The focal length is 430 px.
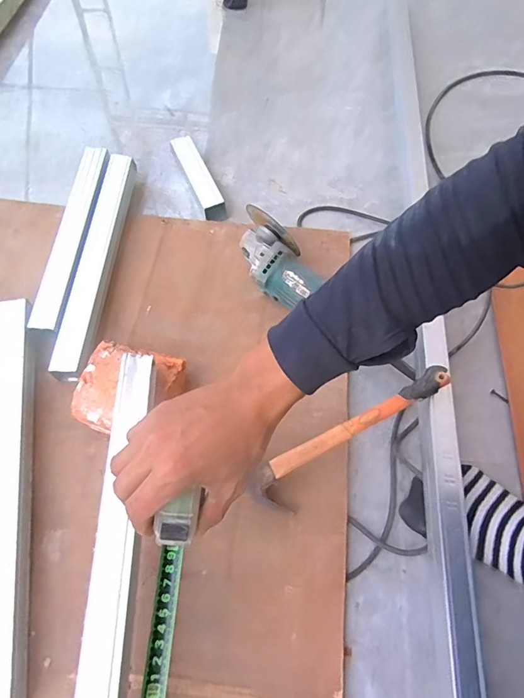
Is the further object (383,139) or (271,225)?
(383,139)

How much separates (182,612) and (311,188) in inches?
26.06

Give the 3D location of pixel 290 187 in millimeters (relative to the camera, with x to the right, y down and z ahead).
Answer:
(50, -288, 769)

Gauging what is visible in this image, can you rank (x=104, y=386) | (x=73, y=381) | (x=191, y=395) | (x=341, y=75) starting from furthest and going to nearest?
(x=341, y=75)
(x=73, y=381)
(x=104, y=386)
(x=191, y=395)

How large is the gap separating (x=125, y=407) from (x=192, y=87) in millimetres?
743

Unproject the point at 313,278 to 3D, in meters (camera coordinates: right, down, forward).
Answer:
(0.069, -0.096, 0.586)

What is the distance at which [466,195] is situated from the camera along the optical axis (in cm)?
26.0

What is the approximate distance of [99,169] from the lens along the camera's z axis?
0.707 metres

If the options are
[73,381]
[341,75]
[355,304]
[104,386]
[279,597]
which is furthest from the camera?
[341,75]

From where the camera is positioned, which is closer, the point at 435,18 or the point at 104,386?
the point at 104,386

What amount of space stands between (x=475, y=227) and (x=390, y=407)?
274 millimetres

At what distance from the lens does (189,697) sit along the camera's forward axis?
42.3 cm

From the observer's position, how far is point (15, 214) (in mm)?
696

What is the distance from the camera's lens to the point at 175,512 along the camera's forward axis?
1.026ft

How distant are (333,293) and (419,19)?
1093mm

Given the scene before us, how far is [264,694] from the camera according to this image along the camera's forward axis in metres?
0.428

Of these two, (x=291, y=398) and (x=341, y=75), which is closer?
(x=291, y=398)

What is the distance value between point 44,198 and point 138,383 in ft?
1.544

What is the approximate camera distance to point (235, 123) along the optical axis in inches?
32.75

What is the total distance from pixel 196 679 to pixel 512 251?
0.476 meters

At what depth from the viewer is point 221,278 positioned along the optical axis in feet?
2.183

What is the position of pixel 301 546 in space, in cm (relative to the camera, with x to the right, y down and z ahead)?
(4.4, 22.2, 48.5)

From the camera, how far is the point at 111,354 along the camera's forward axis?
53.5 cm
